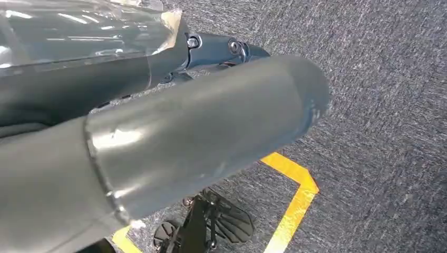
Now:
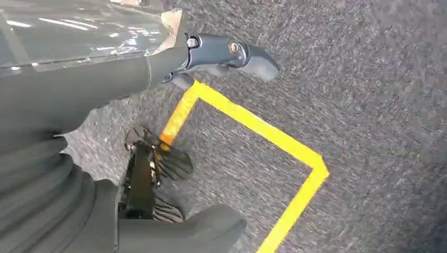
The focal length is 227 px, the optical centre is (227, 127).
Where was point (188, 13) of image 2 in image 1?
hidden
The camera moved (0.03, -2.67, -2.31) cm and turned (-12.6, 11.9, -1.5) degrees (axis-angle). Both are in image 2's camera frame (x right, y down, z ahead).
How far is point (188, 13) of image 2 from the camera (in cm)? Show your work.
Match in image 1: hidden, so can't triangulate
Depth by eye ~ 47.6 cm
